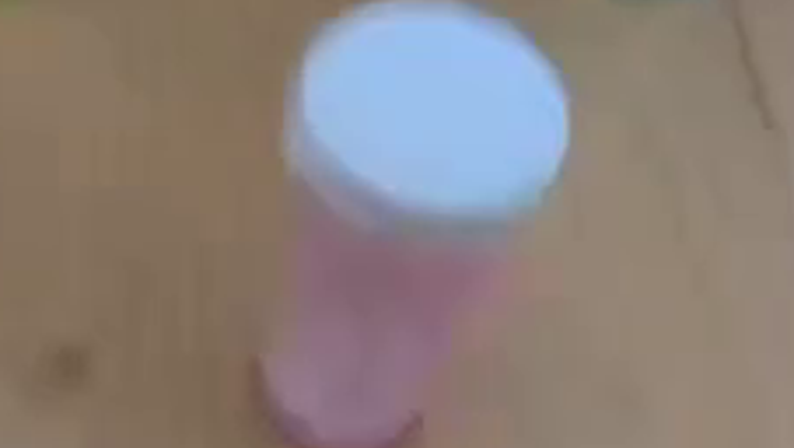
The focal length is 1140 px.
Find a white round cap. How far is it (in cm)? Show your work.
Pixel: (435, 106)
Edge pixels: (295, 113), (568, 113)
Span in the image = 568 − 295 = 273 px
Real span ≈ 2.6 cm
Depth = focal length × real span / span in the image = 1140 × 2.6 / 273 = 10.9 cm
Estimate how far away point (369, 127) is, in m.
0.106
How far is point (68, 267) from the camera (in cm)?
16.6
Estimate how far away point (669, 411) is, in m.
0.167
